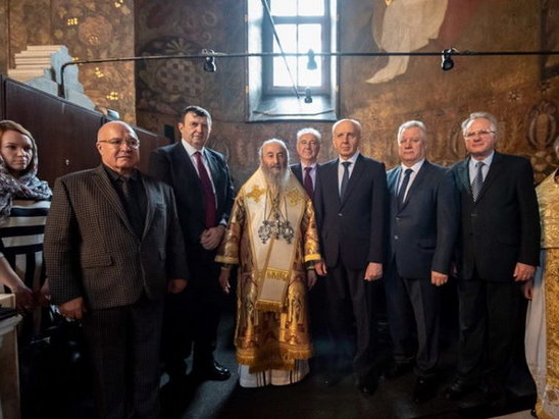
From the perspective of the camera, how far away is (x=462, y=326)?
2606mm

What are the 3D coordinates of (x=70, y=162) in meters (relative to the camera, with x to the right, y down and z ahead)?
(-2.30, -0.52, 4.25)

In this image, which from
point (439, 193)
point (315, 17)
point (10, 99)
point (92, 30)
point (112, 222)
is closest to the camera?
point (112, 222)

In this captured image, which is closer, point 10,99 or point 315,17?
point 10,99

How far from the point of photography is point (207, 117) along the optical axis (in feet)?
9.92

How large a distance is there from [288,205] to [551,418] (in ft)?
7.97

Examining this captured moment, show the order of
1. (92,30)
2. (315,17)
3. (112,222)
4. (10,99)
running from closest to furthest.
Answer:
(112,222) < (10,99) < (92,30) < (315,17)

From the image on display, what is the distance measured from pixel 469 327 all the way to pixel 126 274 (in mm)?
2359

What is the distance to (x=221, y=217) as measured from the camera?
3132 millimetres

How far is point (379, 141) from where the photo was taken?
6967 millimetres

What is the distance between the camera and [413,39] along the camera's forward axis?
6053mm

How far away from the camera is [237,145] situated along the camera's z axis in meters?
7.83

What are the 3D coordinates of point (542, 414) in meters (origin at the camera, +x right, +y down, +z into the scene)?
(1.88, 1.47, 2.43)

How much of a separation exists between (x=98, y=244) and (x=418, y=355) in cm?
234

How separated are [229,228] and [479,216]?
187cm

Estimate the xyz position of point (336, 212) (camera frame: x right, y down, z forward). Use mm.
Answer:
(452, 24, 2822)

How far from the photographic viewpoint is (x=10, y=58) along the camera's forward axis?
696 centimetres

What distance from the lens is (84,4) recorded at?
6831 mm

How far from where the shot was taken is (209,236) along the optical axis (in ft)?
9.63

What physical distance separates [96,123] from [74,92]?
808 mm

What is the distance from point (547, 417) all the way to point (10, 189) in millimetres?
3896

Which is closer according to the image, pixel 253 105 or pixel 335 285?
pixel 335 285
